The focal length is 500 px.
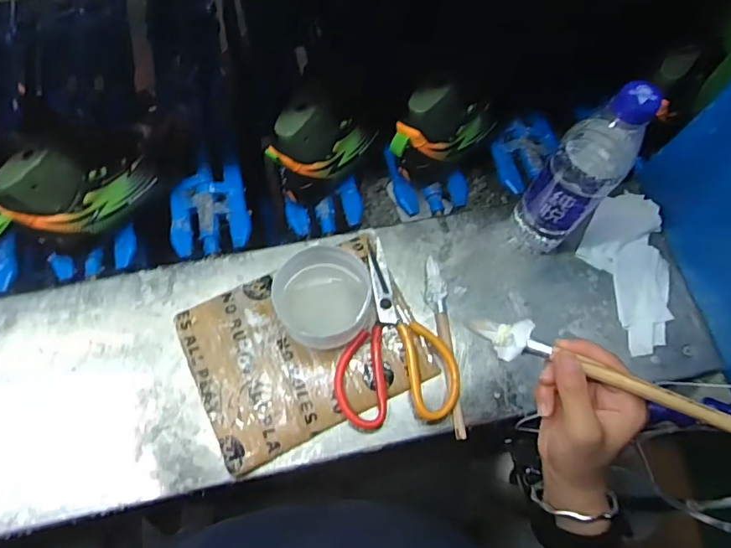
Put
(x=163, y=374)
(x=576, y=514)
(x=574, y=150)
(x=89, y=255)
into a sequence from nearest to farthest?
(x=576, y=514) < (x=574, y=150) < (x=163, y=374) < (x=89, y=255)

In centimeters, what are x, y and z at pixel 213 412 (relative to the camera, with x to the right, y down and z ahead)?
(-15.2, 13.8, 48.9)

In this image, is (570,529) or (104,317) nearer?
(570,529)

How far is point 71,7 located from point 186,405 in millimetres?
630

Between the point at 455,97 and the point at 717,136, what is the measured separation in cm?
26.5

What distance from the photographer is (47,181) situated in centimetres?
49.6

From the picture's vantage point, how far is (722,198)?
533mm

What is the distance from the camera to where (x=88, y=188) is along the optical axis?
1.731 ft

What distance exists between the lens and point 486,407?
53.8 cm

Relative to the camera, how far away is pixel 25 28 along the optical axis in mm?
709

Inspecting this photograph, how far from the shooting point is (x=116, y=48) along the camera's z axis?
67.6 cm

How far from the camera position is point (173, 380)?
0.509m

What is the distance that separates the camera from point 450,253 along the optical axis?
58.8cm

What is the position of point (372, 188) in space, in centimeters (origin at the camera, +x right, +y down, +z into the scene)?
(1.0, -13.0, 76.1)

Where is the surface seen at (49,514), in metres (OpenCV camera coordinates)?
(-0.300, 0.229, 0.461)

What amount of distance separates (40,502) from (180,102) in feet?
1.662

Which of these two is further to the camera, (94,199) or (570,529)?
(94,199)

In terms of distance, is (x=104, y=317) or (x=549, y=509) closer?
(x=549, y=509)

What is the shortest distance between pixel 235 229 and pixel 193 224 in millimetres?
52

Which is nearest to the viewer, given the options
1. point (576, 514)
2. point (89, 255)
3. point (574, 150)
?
point (576, 514)

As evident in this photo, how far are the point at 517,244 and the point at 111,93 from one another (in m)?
0.557

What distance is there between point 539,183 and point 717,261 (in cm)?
27.6

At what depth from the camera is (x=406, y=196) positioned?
2.163ft
